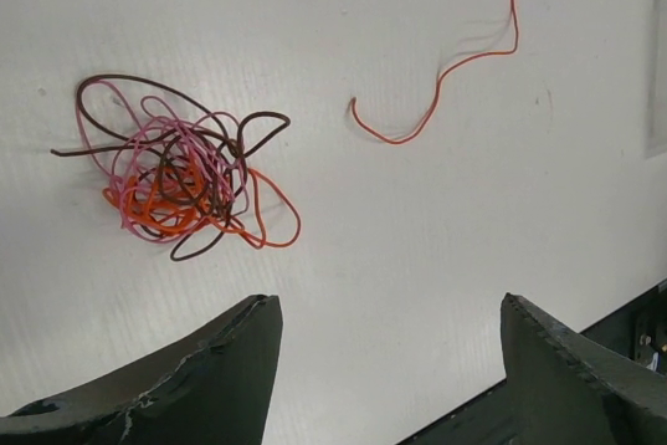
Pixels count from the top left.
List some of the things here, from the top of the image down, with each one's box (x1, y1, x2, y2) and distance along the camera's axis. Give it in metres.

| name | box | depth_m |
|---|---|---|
| tangled string bundle | [51, 75, 301, 261] | 0.240 |
| orange string | [103, 164, 301, 250] | 0.255 |

